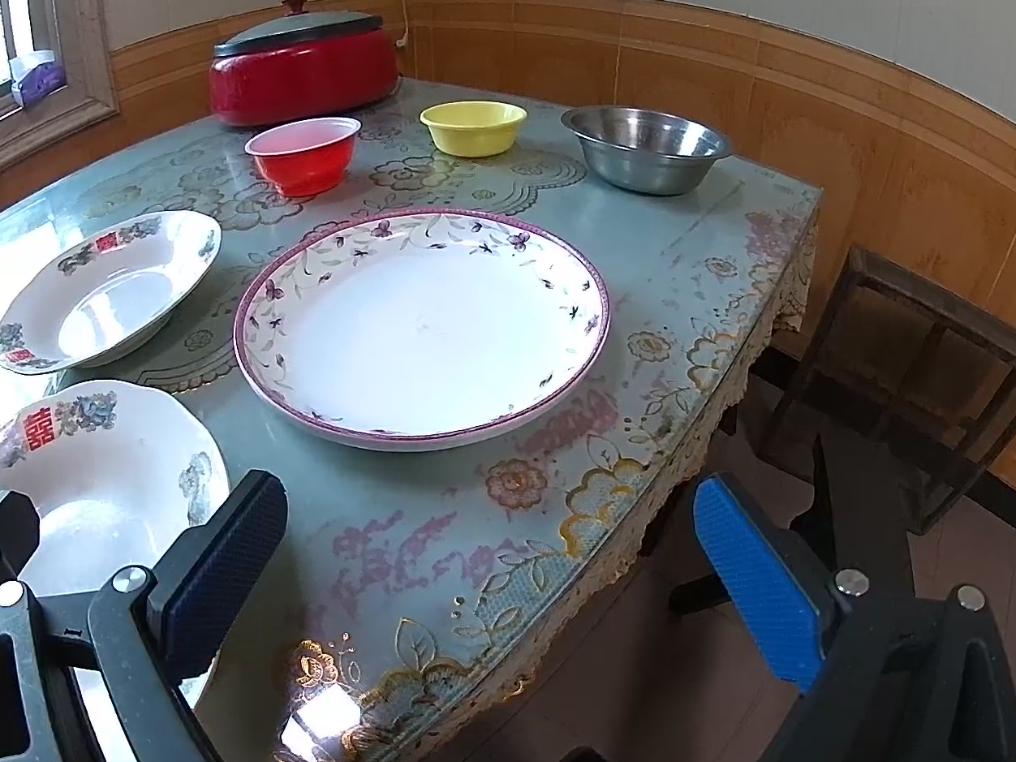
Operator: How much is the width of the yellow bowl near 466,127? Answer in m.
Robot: 0.101 m
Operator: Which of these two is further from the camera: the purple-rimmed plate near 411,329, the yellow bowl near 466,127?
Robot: the yellow bowl
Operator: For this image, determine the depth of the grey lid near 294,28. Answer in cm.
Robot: 59.2 cm
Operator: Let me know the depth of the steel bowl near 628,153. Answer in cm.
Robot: 44.1 cm
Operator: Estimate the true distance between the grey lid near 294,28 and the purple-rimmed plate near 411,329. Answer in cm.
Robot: 56.4 cm
